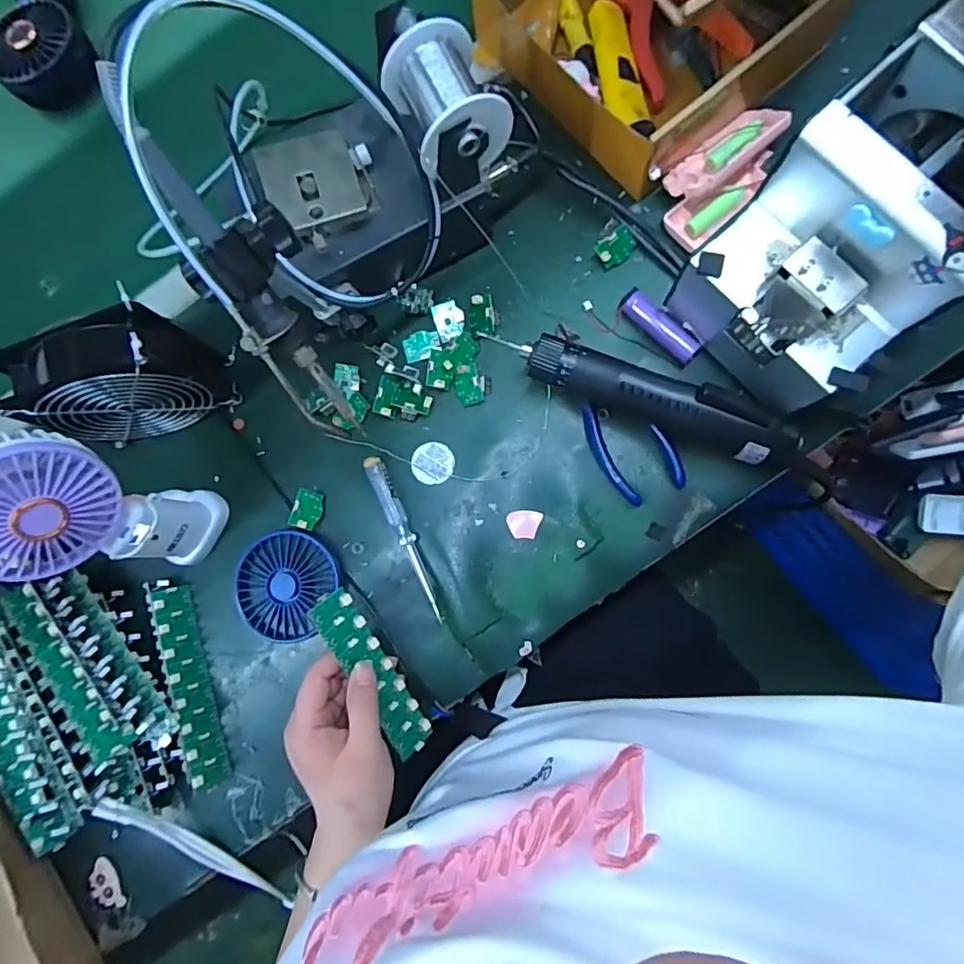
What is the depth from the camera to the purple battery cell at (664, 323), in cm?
44.3
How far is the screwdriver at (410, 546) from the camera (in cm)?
44.7
